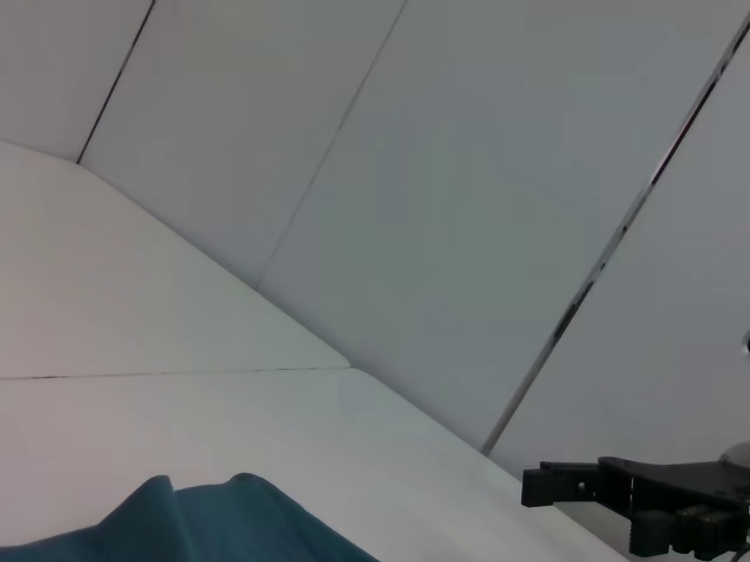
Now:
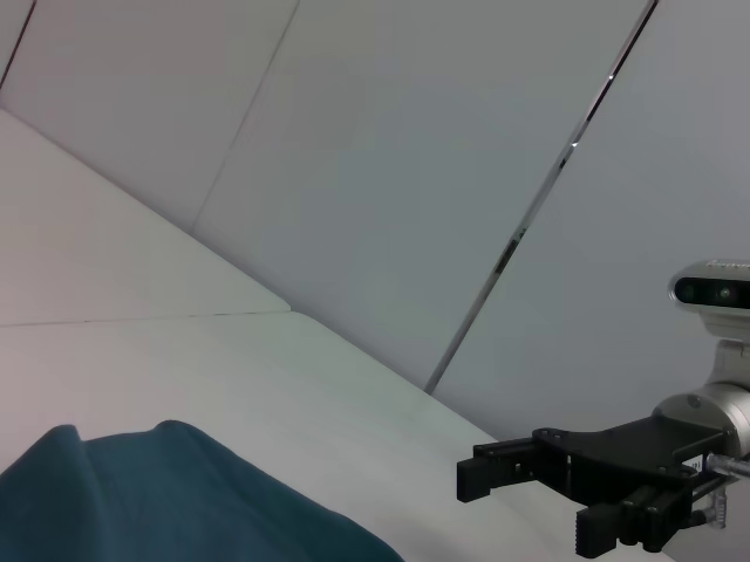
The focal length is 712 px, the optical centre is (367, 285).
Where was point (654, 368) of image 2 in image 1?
[720, 438]
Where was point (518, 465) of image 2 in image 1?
moved
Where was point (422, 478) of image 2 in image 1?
[483, 542]
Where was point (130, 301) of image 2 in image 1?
[203, 354]
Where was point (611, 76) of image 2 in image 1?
[675, 143]
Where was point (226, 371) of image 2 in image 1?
[292, 425]
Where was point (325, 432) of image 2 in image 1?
[387, 490]
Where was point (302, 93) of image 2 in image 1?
[368, 157]
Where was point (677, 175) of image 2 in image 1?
[742, 243]
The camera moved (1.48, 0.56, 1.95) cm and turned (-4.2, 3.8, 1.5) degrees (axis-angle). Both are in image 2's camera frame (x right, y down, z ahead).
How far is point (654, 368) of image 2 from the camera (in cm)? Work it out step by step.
In image 1: (720, 438)
Lens distortion: small
Corrected for the turn = (720, 438) rotated by (4.2, -3.8, -1.5) degrees = (662, 372)
Parallax in x = 662 − 654 = 8 px, too small to triangulate
Estimated depth ≈ 75.5 cm
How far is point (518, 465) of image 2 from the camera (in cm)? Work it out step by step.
In image 1: it moved, so can't triangulate
Estimated depth ≈ 39.4 cm
